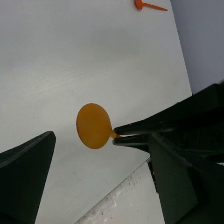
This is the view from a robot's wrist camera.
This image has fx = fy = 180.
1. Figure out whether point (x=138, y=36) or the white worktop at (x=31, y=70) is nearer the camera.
The white worktop at (x=31, y=70)
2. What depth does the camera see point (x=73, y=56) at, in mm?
Roughly 413mm
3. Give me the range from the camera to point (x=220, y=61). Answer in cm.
Roughly 67.1cm
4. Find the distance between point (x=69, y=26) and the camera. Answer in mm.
Roughly 407mm
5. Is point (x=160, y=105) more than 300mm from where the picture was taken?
Yep
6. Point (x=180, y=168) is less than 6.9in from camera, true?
Yep
